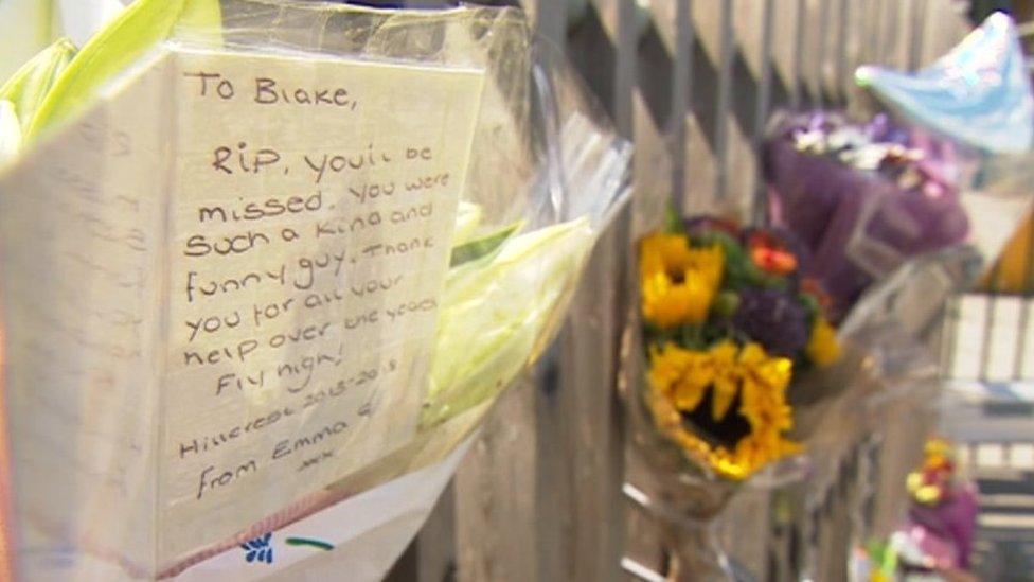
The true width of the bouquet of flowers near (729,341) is 22 cm.
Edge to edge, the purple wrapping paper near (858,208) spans 22 cm.
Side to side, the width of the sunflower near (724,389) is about 14 cm.
